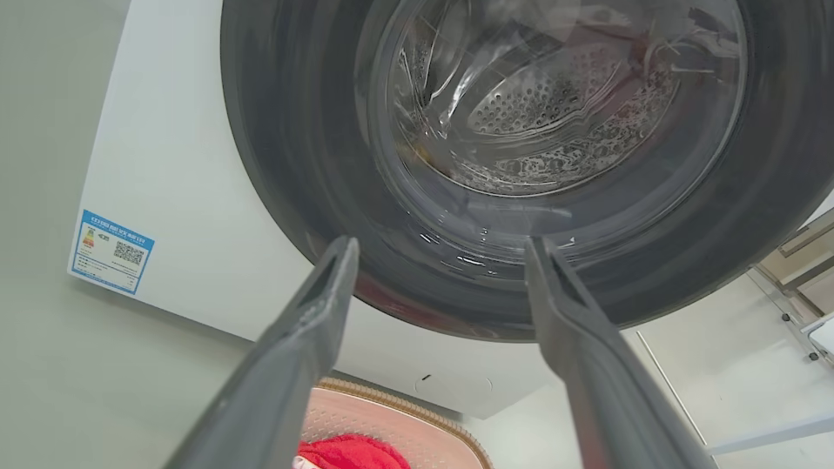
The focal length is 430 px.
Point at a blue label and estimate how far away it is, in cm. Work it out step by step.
Position in the image: (110, 251)
Opposite edges: (76, 241), (146, 266)
Apparent span = sqrt((146 - 76)^2 + (266 - 241)^2) = 74 px
Real span ≈ 8.7 cm
Distance from the camera = focal length * real span / apparent span = 430 * 8.7 / 74 = 50.6 cm
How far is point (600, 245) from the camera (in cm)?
43.2
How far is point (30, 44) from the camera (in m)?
0.59
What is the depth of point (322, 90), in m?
0.33
